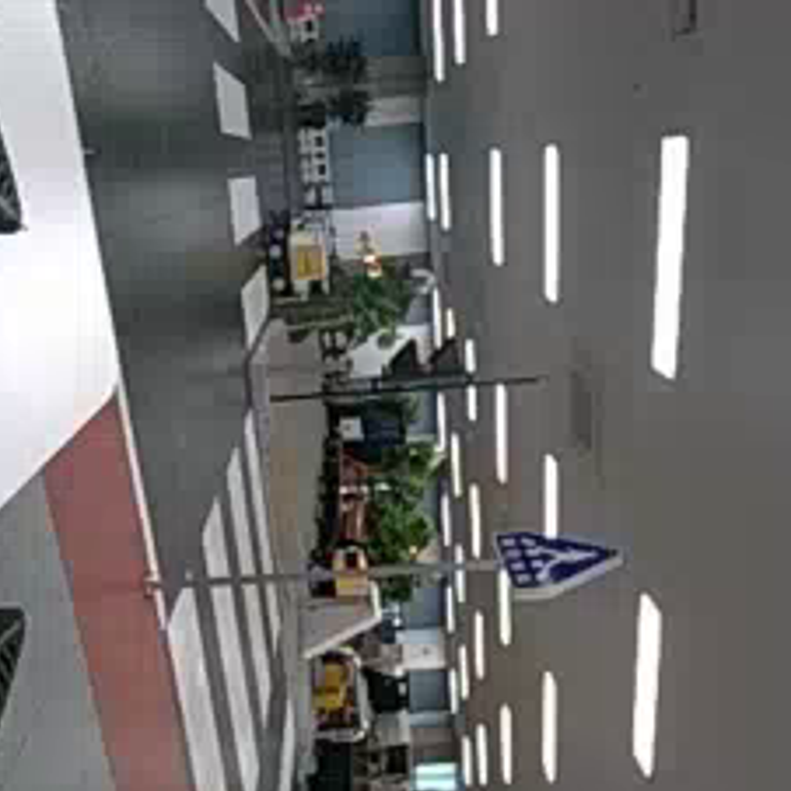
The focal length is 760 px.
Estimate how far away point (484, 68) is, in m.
8.77
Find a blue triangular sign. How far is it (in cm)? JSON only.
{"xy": [551, 565], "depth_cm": 310.1}
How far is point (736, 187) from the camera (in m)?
3.29
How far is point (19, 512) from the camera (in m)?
2.23
